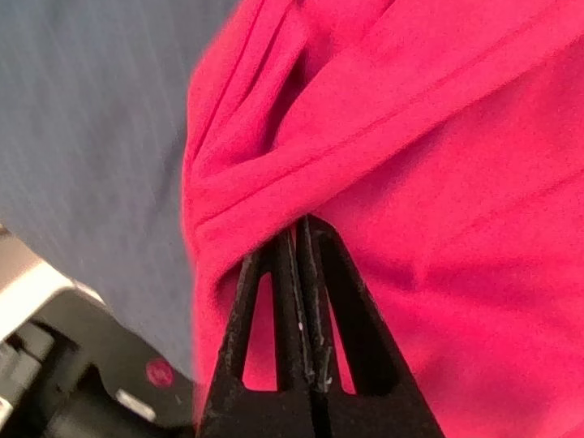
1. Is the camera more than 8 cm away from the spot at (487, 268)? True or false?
true
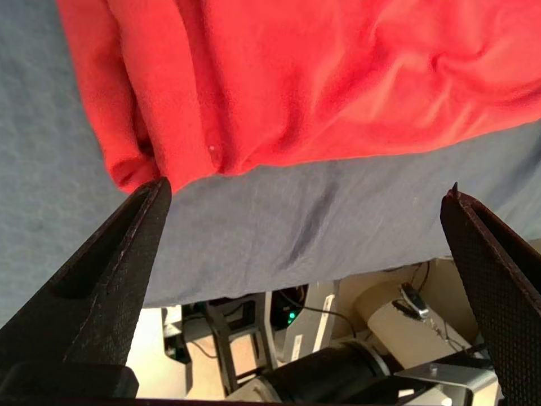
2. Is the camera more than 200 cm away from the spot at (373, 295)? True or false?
false
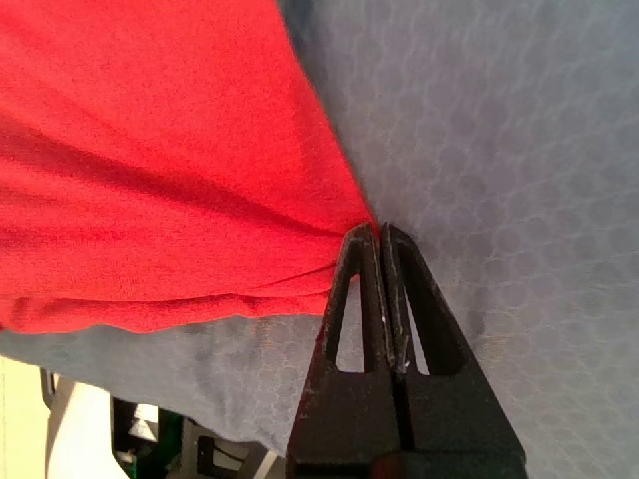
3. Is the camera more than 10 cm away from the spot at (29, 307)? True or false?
true
